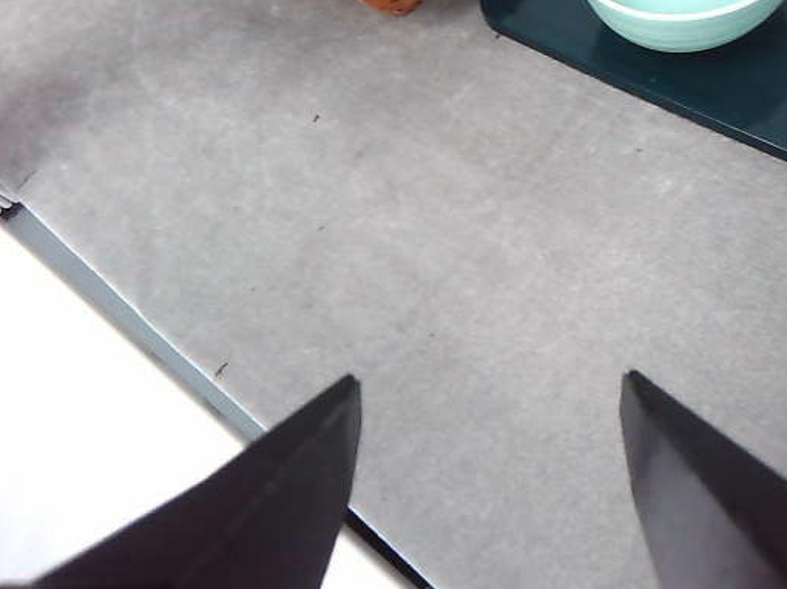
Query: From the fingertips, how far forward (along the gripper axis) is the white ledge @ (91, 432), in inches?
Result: Approximately 8.2 inches.
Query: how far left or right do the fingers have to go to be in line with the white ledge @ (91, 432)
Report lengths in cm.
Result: Left 21.5 centimeters.
